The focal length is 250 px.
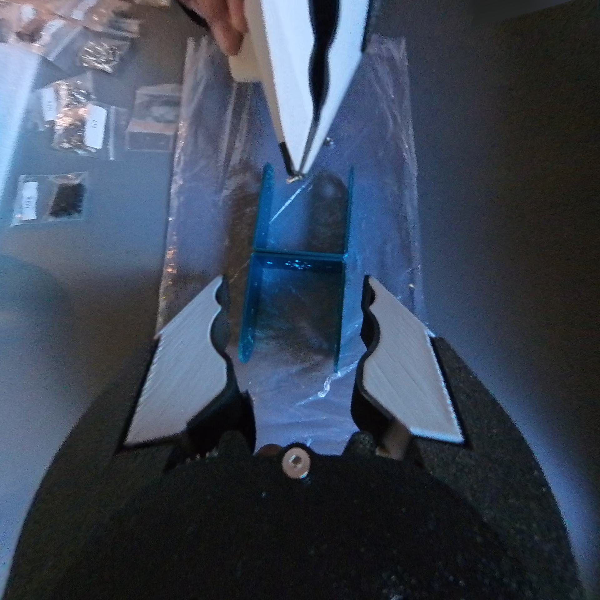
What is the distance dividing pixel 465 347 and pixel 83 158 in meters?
0.31

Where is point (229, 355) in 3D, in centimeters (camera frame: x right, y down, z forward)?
(-4.6, 3.6, 16.3)

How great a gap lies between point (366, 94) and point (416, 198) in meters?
0.09

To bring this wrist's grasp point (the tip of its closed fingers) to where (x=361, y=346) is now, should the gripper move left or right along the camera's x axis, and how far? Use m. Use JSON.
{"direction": "right", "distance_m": 0.039}

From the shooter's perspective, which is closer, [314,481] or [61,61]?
[314,481]

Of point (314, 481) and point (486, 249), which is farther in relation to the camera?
point (486, 249)

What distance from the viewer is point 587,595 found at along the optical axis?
0.13 m

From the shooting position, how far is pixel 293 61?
105 millimetres

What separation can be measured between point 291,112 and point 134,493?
143mm

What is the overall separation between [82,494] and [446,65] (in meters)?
0.29

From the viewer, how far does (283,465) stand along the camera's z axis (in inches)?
2.02

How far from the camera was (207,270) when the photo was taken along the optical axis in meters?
0.17

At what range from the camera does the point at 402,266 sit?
0.540 ft

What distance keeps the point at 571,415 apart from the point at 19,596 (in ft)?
0.73

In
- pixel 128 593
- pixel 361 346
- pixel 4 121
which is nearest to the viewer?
pixel 128 593

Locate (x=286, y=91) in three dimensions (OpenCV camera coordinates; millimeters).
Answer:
(-6, -91, 110)

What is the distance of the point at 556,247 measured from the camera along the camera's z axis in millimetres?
159

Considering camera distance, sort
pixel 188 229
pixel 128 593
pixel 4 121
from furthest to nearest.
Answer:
pixel 4 121 > pixel 188 229 > pixel 128 593

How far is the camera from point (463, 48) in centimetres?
18.6

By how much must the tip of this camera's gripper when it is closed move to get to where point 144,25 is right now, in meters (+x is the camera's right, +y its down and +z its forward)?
(-0.132, -0.219, 0.061)

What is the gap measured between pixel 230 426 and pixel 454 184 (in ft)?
0.64

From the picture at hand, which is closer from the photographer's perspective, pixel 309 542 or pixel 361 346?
pixel 309 542

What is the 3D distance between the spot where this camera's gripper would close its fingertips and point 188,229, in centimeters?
9.3

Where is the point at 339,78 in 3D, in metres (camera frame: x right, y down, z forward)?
(0.019, -0.107, 0.122)

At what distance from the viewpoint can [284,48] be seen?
102 mm

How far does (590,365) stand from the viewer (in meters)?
0.15

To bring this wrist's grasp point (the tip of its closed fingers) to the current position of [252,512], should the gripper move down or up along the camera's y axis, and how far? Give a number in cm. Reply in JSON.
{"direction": "down", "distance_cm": 5.2}
